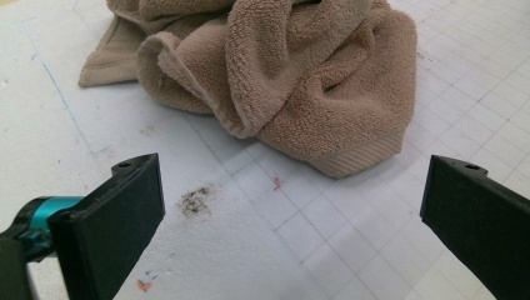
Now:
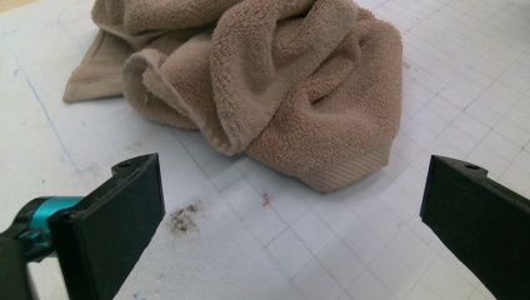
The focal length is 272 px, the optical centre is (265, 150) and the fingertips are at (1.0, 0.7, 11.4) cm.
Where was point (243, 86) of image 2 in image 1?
[257, 69]
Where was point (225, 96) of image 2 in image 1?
[240, 78]
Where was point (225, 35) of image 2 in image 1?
[241, 17]
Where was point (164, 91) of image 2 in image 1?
[179, 73]
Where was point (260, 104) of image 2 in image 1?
[273, 88]
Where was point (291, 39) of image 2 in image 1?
[306, 23]
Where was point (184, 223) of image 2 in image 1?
[195, 204]
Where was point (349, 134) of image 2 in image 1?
[362, 120]
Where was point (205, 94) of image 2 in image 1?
[219, 77]
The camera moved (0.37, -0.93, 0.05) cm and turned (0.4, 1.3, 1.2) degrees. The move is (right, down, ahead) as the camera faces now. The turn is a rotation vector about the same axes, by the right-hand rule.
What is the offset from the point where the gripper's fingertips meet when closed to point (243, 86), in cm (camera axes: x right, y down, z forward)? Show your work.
Same point in image 1: (257, 69)
Lens distortion: small
With the camera's turn undone = (257, 69) rotated by (-0.4, -1.3, -1.2) degrees = (249, 71)
Shift in y = 71 - 86 = -15 px
Pixels from centre = 71 - 150 = -79 px
Depth = (focal length · move down - pixels from centre · move ahead) / shift = (272 · (-0.93) - (-79) · 0.05) / (-15) = (-252.96 - (-3.95)) / (-15) = -249.01 / (-15) = 16.6 cm
Right of the camera = (x - centre x) · depth / focal length = (243 - 265) · 16.6 / 272 = -1.3 cm
Down from the camera = (y - centre y) · depth / focal length = (86 - 150) · 16.6 / 272 = -3.9 cm
From the fingertips = (right, down, depth) - fingertips = (-1.3, -3.9, 16.6) - (1.0, 0.7, 11.4) = (-2.3, -4.6, 5.2) cm
Would closing now pinch that exact spot? no
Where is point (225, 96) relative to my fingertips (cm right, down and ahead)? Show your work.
Same point in image 1: (240, 78)
Lens distortion: small
With the camera's turn undone = (240, 78) rotated by (-0.4, -1.3, -1.2) degrees = (232, 80)
Shift in y = 80 - 96 = -16 px
Pixels from centre = 80 - 150 = -70 px
Depth = (focal length · move down - pixels from centre · move ahead) / shift = (272 · (-0.93) - (-70) · 0.05) / (-16) = (-252.96 - (-3.5)) / (-16) = -249.46 / (-16) = 15.6 cm
Right of the camera = (x - centre x) · depth / focal length = (225 - 265) · 15.6 / 272 = -2.3 cm
Down from the camera = (y - centre y) · depth / focal length = (96 - 150) · 15.6 / 272 = -3.1 cm
From the fingertips = (right, down, depth) - fingertips = (-2.3, -3.1, 15.6) - (1.0, 0.7, 11.4) = (-3.3, -3.8, 4.2) cm
Would closing now pinch that exact spot? no
